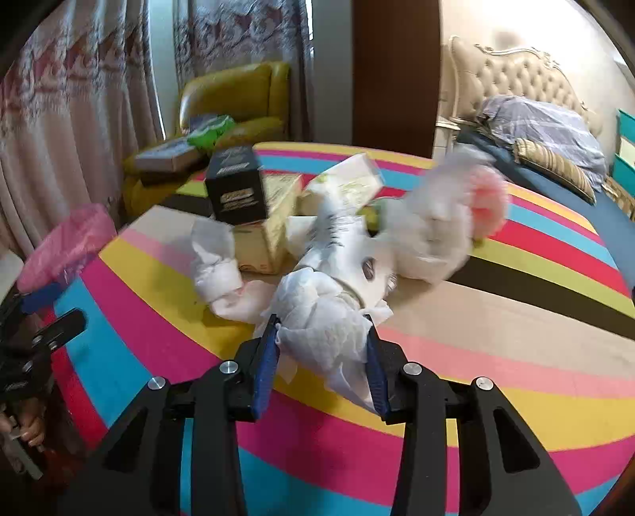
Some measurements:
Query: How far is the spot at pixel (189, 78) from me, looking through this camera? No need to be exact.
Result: Somewhere near 133 centimetres.
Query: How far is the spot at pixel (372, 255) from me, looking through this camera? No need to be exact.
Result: Somewhere near 14 centimetres.
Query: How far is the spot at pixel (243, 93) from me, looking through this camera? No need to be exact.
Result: Somewhere near 120 centimetres.
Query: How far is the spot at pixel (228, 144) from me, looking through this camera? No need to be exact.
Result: Somewhere near 91 centimetres.
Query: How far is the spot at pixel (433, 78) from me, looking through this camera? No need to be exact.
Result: Somewhere near 52 centimetres.
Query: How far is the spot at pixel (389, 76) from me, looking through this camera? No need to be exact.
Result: Somewhere near 54 centimetres.
